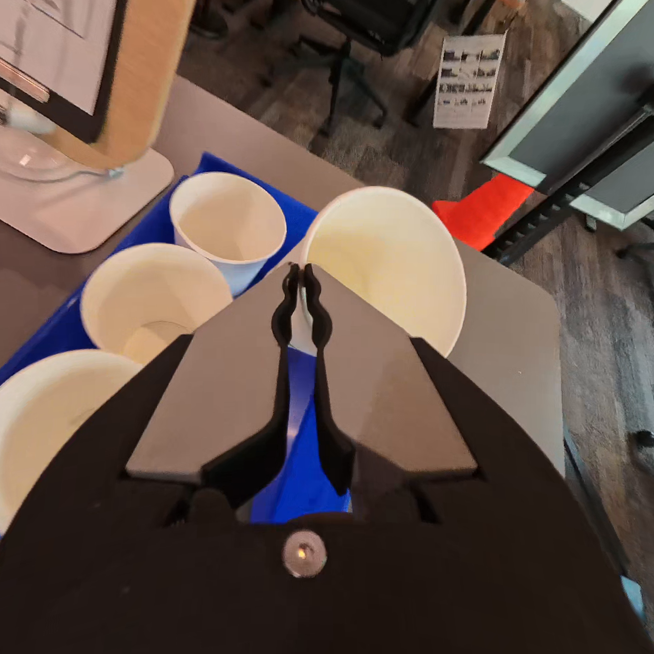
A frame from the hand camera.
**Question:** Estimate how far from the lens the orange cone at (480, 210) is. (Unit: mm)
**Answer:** Approximately 1658mm.

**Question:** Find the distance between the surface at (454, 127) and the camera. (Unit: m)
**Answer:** Approximately 2.032m.

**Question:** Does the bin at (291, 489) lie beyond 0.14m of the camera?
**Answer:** Yes.

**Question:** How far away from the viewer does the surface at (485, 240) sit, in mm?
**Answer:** Approximately 1787mm.

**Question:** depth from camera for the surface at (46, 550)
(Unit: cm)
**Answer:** Approximately 5.3cm.

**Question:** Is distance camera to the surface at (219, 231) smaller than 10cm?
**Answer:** No.

